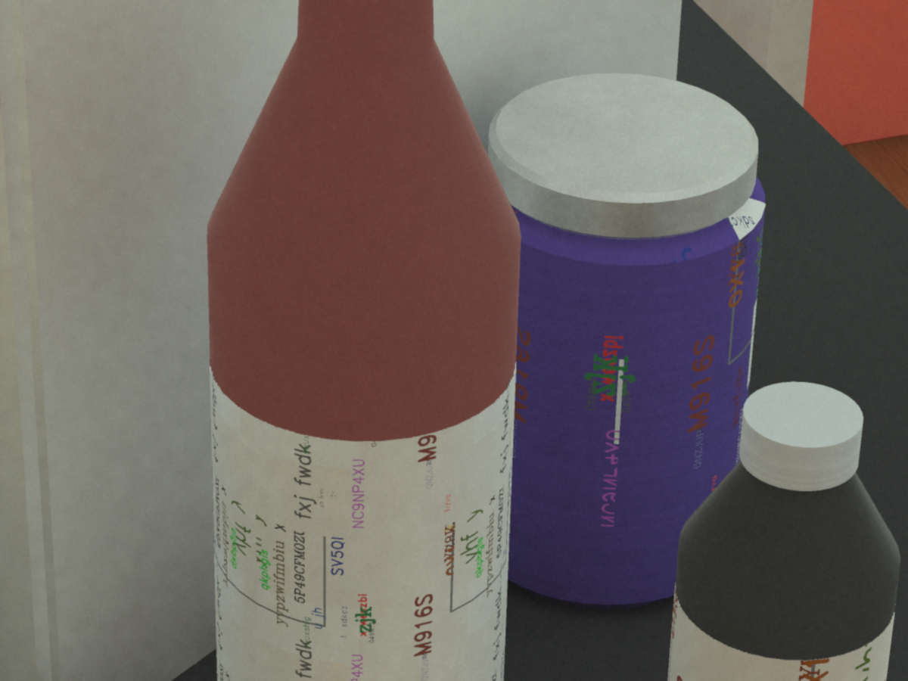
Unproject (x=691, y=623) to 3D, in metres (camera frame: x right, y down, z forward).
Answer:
(0.061, 0.072, 0.766)

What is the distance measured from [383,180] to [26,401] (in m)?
0.141

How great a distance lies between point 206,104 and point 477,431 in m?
0.129

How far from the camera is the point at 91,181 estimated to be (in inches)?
30.03

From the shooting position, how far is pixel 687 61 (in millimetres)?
1222

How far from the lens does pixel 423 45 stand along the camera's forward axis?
68.8 cm

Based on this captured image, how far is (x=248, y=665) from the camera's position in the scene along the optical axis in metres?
0.762

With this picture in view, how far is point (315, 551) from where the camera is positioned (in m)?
0.729

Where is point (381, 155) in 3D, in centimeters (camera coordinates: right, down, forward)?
(-1.7, -4.2, 68.7)

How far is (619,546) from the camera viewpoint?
88.6 cm

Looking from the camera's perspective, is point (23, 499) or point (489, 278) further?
point (23, 499)

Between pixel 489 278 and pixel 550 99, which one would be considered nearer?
pixel 489 278

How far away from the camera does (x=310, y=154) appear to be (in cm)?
68.9

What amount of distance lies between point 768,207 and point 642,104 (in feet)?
0.832

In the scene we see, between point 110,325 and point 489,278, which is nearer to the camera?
point 489,278

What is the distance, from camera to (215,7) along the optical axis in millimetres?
779

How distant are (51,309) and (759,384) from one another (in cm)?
32.3
